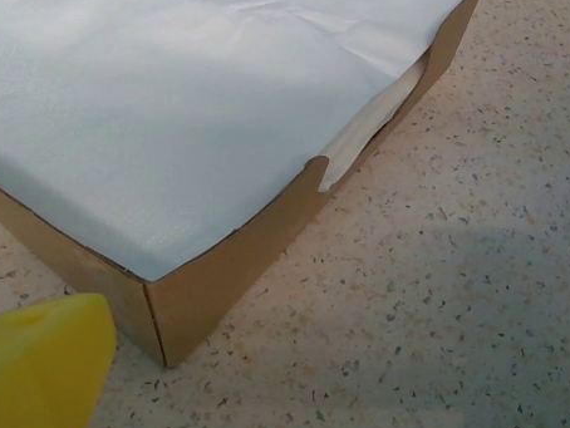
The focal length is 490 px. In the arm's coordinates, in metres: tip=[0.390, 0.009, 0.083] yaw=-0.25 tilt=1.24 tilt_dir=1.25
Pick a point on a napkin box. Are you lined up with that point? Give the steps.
Napkin box: pixel (167, 314)
Going straight down, the gripper lands at: (304, 421)
Offset right in the picture ≈ -0.039 m
Offset up in the picture ≈ 0.013 m
Picture right, in the arm's axes = (cos(yaw), sin(yaw)) = (cos(-0.25), sin(-0.25)) = (0.969, -0.247)
Picture up, in the arm's axes = (-sin(yaw), cos(yaw)) = (0.247, 0.969)
Move = offset right × picture right + offset up × picture up = -0.039 × (0.969, -0.247) + 0.013 × (0.247, 0.969) = (-0.035, 0.022) m
Goal = tip + move = (0.390, 0.009) + (-0.035, 0.022) = (0.355, 0.031) m
Distance to move = √((-0.035)² + 0.022²) = 0.041 m
Lined up (within 0.02 m)? 0.041 ≥ 0.02, so no
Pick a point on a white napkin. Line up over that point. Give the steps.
White napkin: pixel (171, 28)
Going straight down, the gripper lands at: (304, 421)
Offset right in the picture ≈ -0.064 m
Offset up in the picture ≈ 0.119 m
Picture right, in the arm's axes = (cos(yaw), sin(yaw)) = (cos(-0.25), sin(-0.25)) = (0.969, -0.247)
Picture up, in the arm's axes = (-sin(yaw), cos(yaw)) = (0.247, 0.969)
Move = offset right × picture right + offset up × picture up = -0.064 × (0.969, -0.247) + 0.119 × (0.247, 0.969) = (-0.033, 0.131) m
Goal = tip + move = (0.390, 0.009) + (-0.033, 0.131) = (0.357, 0.140) m
Distance to move = √((-0.033)² + 0.131²) = 0.135 m
Lined up before moving (within 0.02 m)? 0.135 ≥ 0.02, so no
